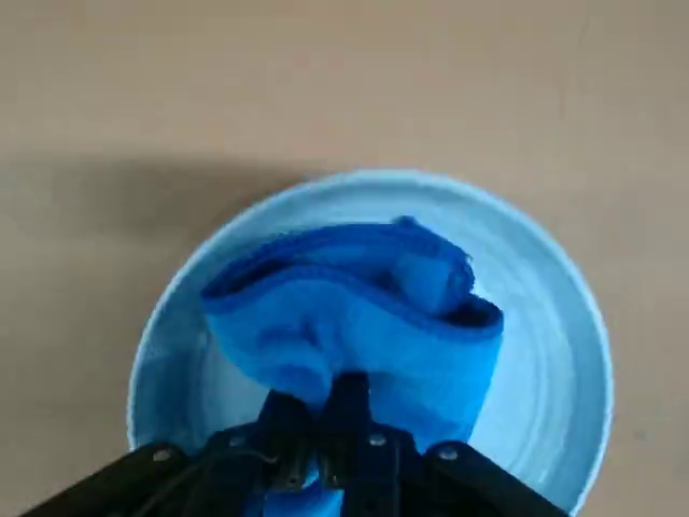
The blue cloth seen at column 354, row 313 appears at a camera distance of 0.139 m.
The plastic plate seen at column 539, row 324 appears at a camera distance of 0.183 m.
Point column 213, row 123 appears at a camera distance of 0.169 m.
Point column 167, row 100 appears at a camera distance of 0.166 m.
Point column 39, row 402 appears at a camera distance of 0.177 m.
Point column 322, row 444 appears at a camera distance of 0.110 m.
The nearer to the camera, of point column 357, row 338 and point column 365, row 79, is point column 357, row 338.
A string stretched from the blue cloth seen at column 354, row 313 to the plastic plate seen at column 539, row 324 would measure 0.094 m.
